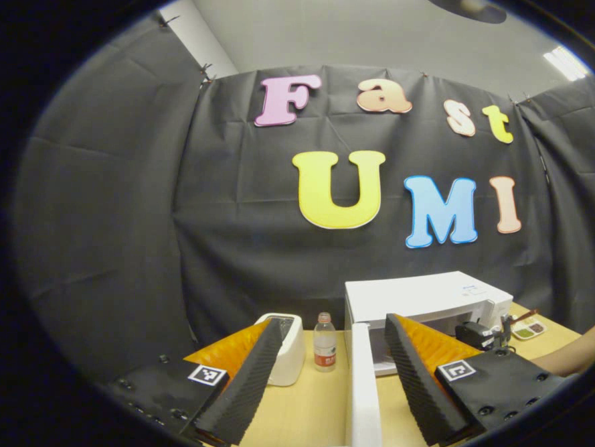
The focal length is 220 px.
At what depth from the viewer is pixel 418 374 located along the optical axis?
59mm

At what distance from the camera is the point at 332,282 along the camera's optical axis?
0.743 meters

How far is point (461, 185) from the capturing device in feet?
2.258

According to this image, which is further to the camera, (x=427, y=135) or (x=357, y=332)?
(x=427, y=135)

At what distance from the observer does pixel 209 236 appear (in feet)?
2.544

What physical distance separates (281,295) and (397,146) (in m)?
0.804

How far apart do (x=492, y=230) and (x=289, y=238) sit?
0.904 metres

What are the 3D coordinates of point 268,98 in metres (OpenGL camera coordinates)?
(-0.154, 0.642, -0.818)

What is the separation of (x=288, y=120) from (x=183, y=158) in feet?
1.568

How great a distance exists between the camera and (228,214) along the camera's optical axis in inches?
30.50

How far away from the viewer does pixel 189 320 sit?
80.2 cm

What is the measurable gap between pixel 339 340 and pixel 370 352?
1.480 ft

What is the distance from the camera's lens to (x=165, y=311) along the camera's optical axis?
25.26 inches

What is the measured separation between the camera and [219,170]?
0.789 m

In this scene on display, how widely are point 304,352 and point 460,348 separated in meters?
0.640

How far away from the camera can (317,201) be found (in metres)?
0.754

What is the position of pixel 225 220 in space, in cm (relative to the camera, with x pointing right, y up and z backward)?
(-27.3, 1.4, -77.4)

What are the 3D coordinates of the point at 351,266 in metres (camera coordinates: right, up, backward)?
(0.193, -0.177, -0.741)

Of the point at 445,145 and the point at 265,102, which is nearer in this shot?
the point at 445,145

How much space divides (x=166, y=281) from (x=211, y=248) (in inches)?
9.44
